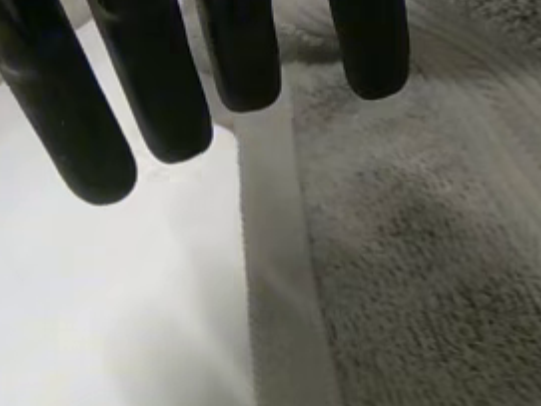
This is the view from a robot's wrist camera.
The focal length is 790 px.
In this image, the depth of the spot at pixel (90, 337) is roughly 25 centimetres.
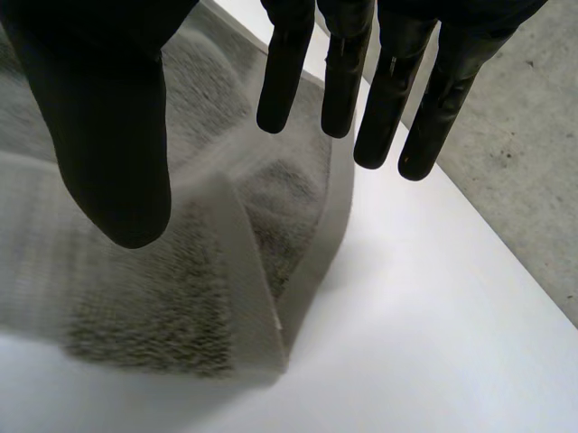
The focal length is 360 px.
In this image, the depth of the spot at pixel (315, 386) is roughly 18 centimetres.
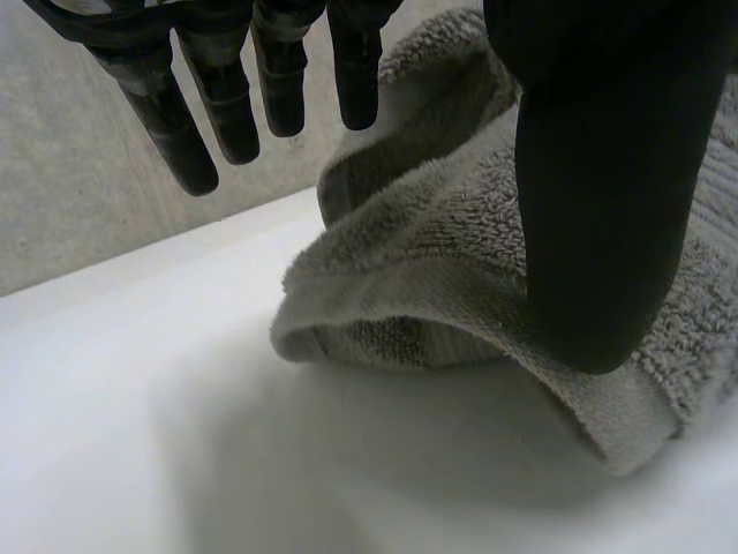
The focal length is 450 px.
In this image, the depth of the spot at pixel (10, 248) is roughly 52 centimetres.
